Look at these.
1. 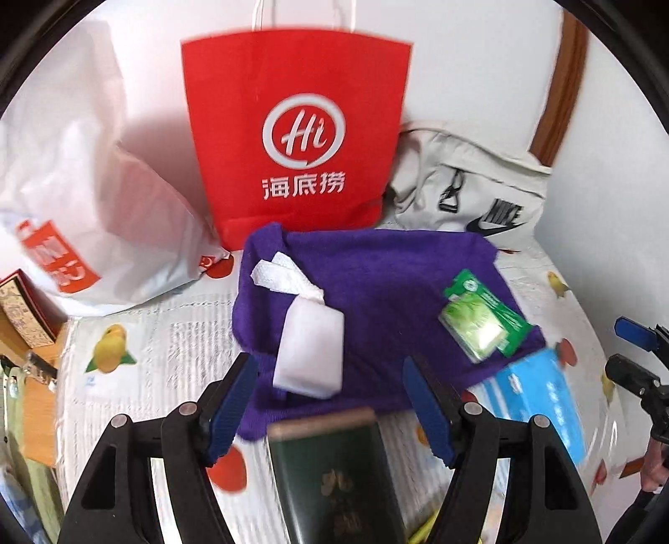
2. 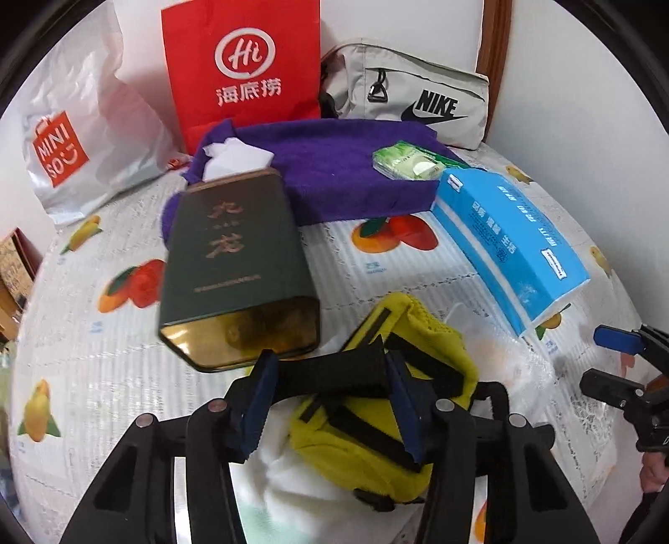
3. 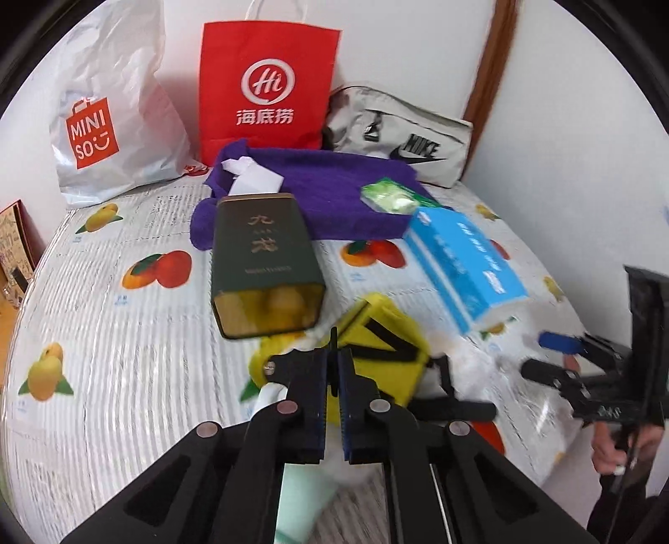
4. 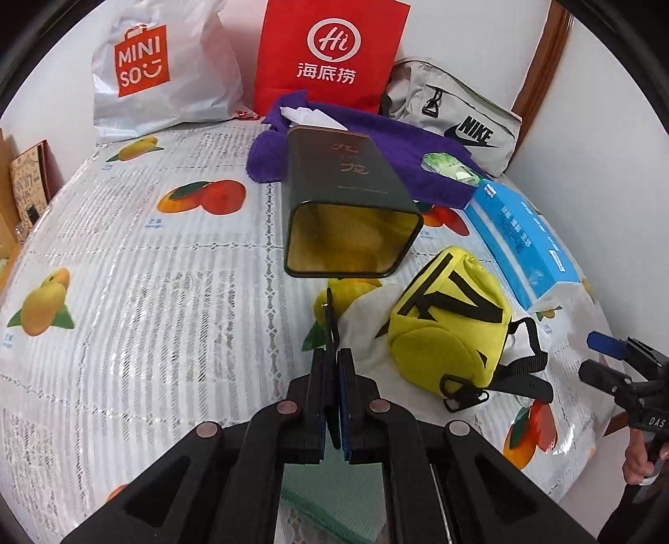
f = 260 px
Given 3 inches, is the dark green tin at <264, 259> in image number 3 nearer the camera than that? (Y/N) N
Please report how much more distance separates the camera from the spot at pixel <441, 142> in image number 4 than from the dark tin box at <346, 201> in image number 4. My estimate is 10.5 inches.
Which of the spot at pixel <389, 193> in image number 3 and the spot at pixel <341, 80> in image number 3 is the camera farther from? The farther one is the spot at pixel <341, 80> in image number 3.
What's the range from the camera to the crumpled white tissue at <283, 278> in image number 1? 11.0 inches from the camera.
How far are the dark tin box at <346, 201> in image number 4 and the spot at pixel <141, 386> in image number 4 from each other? Approximately 5.9 inches.
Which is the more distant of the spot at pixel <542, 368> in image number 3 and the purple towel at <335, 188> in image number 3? The purple towel at <335, 188> in image number 3 sits farther back.
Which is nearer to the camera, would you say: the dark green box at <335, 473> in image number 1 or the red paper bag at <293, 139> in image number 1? The dark green box.
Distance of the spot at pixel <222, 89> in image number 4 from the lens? It's roughly 10.4 inches from the lens.
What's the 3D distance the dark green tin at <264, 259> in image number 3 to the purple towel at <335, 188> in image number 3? I'd say 10.3 inches.
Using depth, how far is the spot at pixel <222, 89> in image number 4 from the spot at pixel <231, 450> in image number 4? Close to 16.4 inches.
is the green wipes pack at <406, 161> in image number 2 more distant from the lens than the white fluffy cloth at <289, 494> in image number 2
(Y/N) Y
